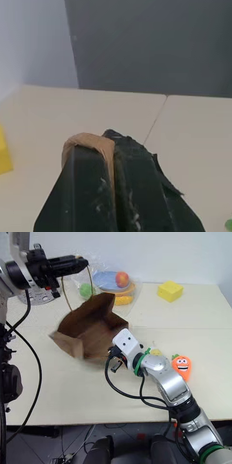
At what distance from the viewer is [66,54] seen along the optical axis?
1.017m

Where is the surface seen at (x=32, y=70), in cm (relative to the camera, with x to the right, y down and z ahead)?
(-21.6, -11.9, 87.9)

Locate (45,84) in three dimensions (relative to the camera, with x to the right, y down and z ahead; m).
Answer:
(-0.194, -0.086, 0.939)

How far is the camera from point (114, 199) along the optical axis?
69 millimetres

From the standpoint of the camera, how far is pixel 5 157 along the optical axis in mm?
544

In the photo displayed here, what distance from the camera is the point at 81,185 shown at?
68mm

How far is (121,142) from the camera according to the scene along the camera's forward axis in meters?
0.088

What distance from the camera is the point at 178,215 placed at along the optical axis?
67mm

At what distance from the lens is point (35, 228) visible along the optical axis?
0.215ft

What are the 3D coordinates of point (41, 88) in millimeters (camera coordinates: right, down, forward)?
(-180, -67, 820)

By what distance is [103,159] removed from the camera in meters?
0.077

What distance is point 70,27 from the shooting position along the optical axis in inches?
40.03
